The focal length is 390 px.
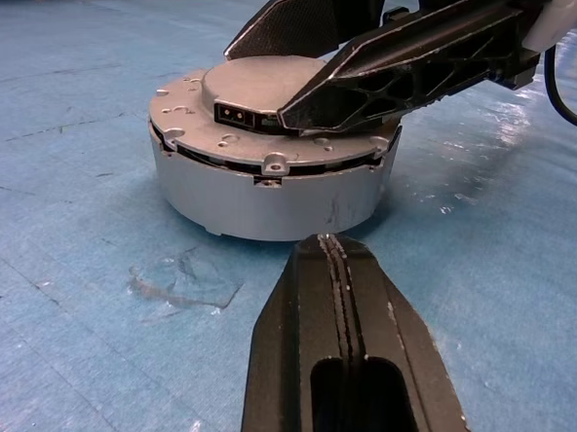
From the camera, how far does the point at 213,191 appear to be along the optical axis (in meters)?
0.12

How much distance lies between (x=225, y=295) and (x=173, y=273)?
0.02m

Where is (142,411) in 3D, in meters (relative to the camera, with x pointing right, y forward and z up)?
(-0.034, 0.088, -0.045)

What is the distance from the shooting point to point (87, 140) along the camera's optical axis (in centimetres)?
19.1

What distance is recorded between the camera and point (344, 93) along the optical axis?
0.363 ft

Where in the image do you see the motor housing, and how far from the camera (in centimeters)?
(264,200), 11.8 centimeters

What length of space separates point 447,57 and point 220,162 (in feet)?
0.24

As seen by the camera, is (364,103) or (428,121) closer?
(364,103)

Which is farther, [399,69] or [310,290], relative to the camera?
[399,69]

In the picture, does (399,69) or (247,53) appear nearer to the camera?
(399,69)

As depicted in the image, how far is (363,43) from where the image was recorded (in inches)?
4.15

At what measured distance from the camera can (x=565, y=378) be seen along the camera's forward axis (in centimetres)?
10.4

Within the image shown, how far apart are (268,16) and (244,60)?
0.067ft

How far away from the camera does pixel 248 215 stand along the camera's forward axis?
122mm

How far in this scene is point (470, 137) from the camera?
9.14 inches

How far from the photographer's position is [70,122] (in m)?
0.21

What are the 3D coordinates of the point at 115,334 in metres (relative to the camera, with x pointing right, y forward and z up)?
(-0.047, 0.104, -0.032)

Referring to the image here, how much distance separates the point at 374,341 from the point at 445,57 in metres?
0.09
